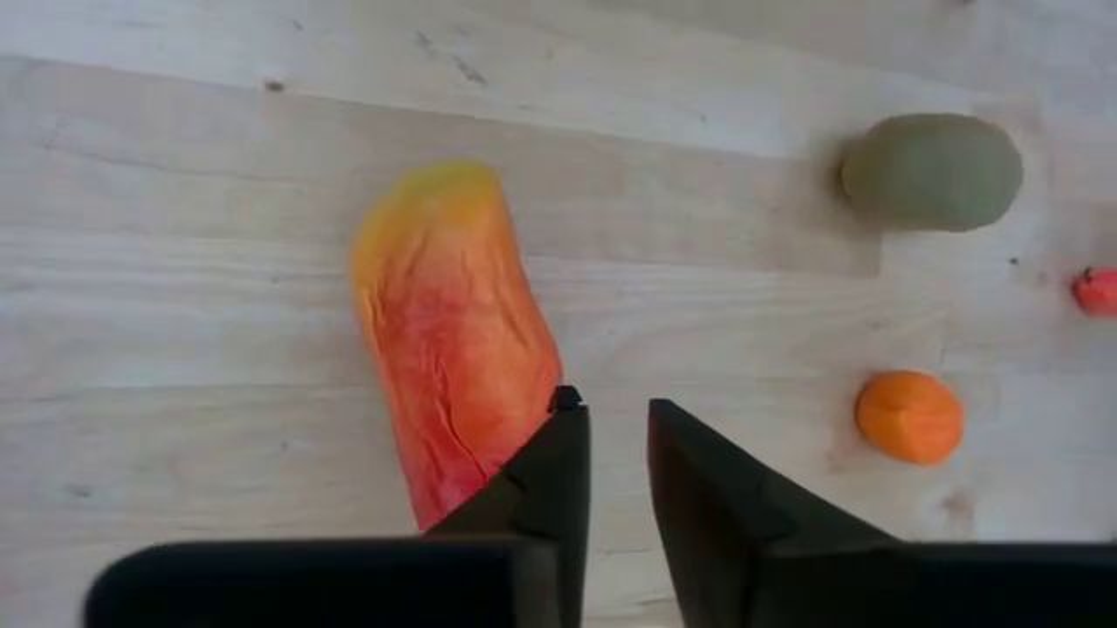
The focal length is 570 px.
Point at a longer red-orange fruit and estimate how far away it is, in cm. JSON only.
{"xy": [459, 341], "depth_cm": 15.1}
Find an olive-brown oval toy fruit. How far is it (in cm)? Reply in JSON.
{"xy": [932, 168], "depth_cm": 22.1}
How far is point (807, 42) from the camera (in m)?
0.240
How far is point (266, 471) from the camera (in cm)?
18.4
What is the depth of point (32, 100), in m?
0.157
